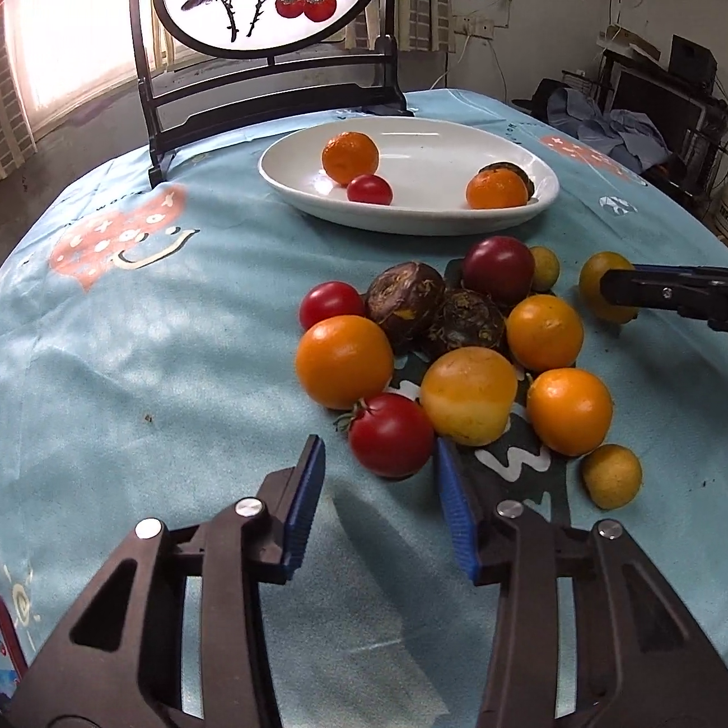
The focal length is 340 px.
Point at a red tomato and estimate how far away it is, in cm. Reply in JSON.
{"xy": [329, 299], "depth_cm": 15.2}
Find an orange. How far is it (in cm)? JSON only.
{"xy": [345, 357], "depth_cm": 12.5}
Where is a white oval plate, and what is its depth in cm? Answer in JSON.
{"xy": [429, 160], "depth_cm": 30.8}
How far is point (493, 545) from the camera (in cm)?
6.8
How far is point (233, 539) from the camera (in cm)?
6.4
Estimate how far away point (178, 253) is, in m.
0.214
